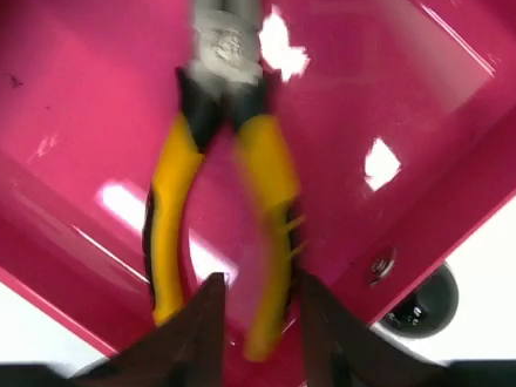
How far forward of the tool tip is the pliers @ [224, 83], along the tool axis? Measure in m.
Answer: Approximately 0.05 meters.
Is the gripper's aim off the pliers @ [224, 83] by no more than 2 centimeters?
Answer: No.
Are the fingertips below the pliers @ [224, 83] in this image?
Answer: Yes.
